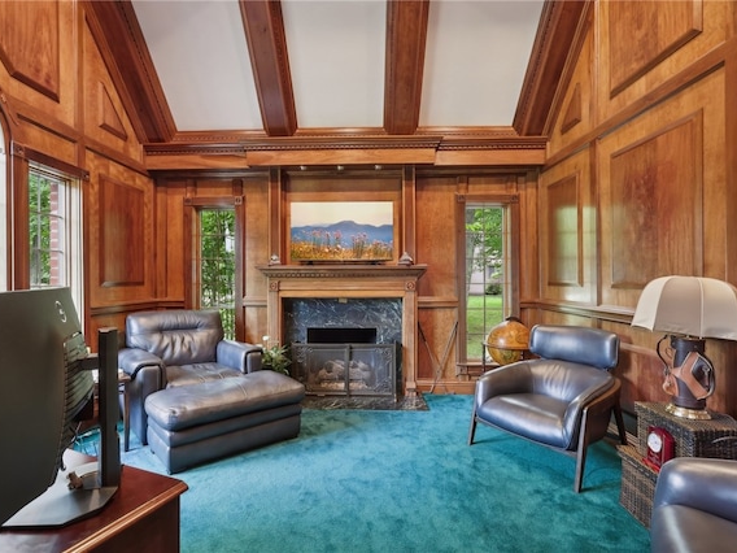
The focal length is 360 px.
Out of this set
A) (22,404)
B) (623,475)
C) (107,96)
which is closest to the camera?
(22,404)

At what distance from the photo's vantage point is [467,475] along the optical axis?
101 inches

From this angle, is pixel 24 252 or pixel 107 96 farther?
pixel 107 96

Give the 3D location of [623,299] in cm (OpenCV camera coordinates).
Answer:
(207, 19, 306)

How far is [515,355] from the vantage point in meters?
3.79

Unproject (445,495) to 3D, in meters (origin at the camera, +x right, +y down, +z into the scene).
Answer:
(0.48, 1.39, 2.33)

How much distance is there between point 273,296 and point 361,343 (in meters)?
1.17

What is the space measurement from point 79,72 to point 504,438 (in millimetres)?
4981

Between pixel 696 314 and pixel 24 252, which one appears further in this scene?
pixel 24 252

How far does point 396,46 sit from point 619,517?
159 inches

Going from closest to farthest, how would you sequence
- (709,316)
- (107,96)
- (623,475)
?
(709,316) → (623,475) → (107,96)

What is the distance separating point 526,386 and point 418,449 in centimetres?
106

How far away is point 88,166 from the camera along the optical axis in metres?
3.38

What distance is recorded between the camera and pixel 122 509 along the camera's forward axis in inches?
35.3

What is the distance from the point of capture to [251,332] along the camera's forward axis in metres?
4.53

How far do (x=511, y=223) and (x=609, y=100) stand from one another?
1.60 meters

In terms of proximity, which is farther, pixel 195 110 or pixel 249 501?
pixel 195 110

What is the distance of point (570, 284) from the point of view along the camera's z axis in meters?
3.80

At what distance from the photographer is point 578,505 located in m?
2.26

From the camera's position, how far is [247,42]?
353cm

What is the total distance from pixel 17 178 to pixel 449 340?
4344 millimetres

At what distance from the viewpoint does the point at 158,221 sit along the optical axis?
442 cm

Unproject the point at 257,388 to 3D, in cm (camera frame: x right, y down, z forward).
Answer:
(-88, 88, 284)
